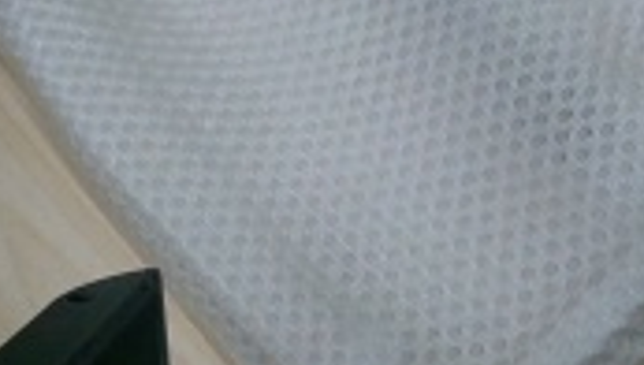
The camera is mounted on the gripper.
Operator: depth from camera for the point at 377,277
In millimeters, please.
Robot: 156 mm or so.
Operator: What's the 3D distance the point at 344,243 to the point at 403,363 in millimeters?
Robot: Best guess: 26 mm.
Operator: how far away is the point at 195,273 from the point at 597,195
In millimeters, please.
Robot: The distance is about 80 mm.
